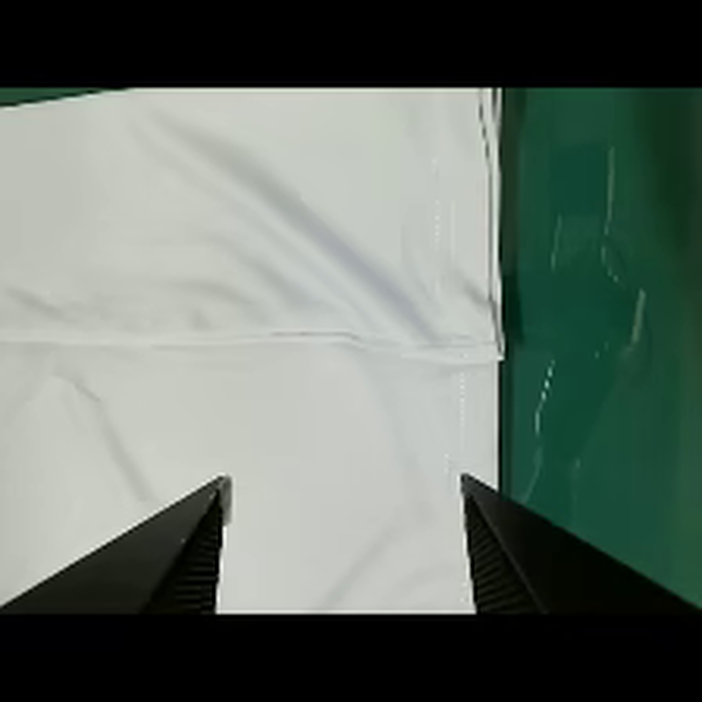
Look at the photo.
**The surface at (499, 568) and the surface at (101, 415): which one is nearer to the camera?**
The surface at (499, 568).

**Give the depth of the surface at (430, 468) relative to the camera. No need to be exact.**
335mm.

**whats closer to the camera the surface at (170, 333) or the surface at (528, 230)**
The surface at (528, 230).

